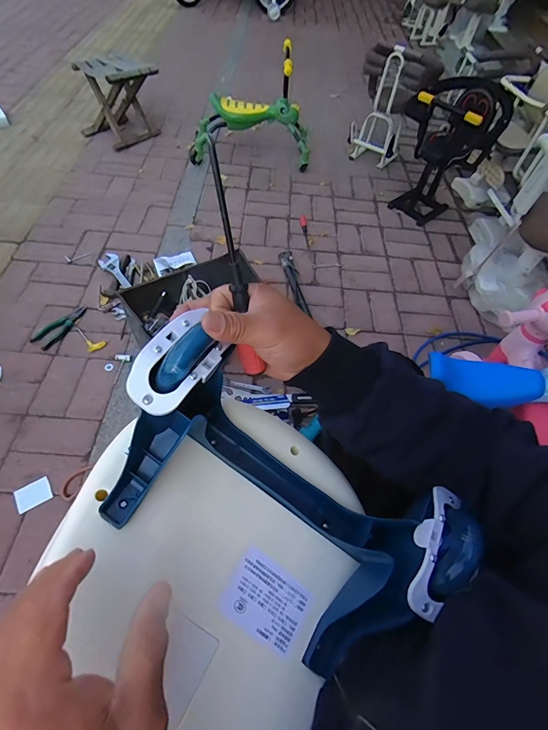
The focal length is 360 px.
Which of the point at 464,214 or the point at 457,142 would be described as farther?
the point at 464,214

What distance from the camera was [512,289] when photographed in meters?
1.207

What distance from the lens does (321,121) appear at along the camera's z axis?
6.023ft

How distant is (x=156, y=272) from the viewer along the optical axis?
127.3cm

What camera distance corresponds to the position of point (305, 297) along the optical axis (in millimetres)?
1257

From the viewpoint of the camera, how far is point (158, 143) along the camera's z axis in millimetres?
1738

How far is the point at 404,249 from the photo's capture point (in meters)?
1.434

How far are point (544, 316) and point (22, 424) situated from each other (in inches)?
50.81

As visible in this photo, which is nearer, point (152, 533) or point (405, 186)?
point (152, 533)

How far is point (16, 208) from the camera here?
4.618 feet

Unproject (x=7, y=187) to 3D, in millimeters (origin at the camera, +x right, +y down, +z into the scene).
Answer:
(-1076, -720, 1450)

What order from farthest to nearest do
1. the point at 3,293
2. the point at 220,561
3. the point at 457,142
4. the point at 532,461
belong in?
the point at 457,142
the point at 3,293
the point at 220,561
the point at 532,461

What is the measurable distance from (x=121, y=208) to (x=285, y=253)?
0.708 m

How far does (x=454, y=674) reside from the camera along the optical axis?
218mm

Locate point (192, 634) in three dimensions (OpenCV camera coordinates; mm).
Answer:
(-69, 228, 303)

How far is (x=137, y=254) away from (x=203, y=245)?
24.6 centimetres

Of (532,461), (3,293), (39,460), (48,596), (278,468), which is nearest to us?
(48,596)

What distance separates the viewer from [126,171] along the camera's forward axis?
1.589 meters

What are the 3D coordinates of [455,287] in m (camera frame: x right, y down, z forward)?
(0.676, -0.288, 1.336)

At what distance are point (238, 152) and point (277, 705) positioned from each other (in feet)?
6.508

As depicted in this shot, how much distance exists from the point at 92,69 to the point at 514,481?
212.6 cm

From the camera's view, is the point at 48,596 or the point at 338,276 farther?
the point at 338,276

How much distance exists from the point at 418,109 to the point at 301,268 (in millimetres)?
694
